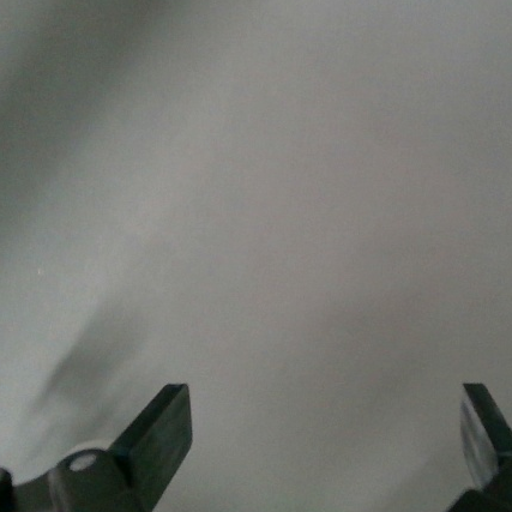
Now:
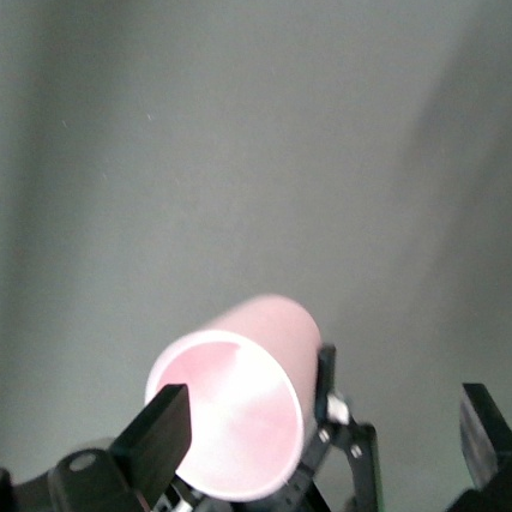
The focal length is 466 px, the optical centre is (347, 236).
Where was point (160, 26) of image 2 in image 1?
[70, 216]
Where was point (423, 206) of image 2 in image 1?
[263, 411]
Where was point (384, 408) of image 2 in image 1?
out of view
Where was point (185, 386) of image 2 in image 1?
on the gripper
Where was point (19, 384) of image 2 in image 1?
out of view
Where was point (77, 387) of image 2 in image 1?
out of view
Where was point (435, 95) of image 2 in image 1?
[292, 334]
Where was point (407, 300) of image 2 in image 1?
[232, 477]
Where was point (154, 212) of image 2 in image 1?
[20, 352]
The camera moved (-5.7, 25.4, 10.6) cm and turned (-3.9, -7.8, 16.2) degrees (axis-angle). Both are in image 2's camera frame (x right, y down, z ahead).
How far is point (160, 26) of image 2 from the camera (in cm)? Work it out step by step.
Same point in image 1: (70, 216)
Lens distortion: small
With the camera's turn undone = (70, 216) rotated by (3.9, 7.8, -16.2) degrees = (150, 251)
Shift in y = 251 - 26 = 225 px
Pixels from centre = 251 - 236 = 15 px
Depth = (focal length · move down - pixels from centre · move ahead) / shift = (466 · 25.4 - 15 · 10.6) / 225 = (11836.4 - 159) / 225 = 11677.4 / 225 = 51.9 cm
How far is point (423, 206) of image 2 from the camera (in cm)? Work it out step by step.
Same point in image 1: (263, 411)
Lens distortion: small
With the camera's turn undone = (263, 411) rotated by (3.9, 7.8, -16.2) degrees = (374, 382)
Shift in y = 382 - 206 = 176 px
Pixels from centre = 382 - 236 = 146 px
Depth = (focal length · move down - pixels from centre · move ahead) / shift = (466 · 25.4 - 146 · 10.6) / 176 = (11836.4 - 1547.6) / 176 = 10288.8 / 176 = 58.5 cm
